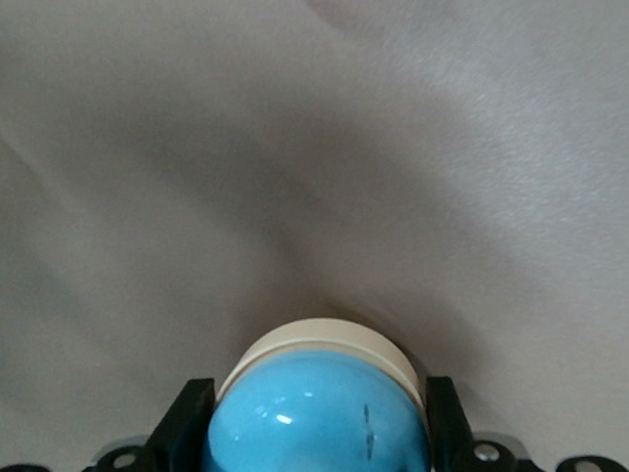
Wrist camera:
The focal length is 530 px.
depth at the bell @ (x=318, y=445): 0.123 m
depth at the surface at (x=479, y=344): 0.157 m
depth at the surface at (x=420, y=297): 0.157 m
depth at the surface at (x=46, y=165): 0.162 m
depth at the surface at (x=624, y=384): 0.154 m
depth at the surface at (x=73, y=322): 0.172 m
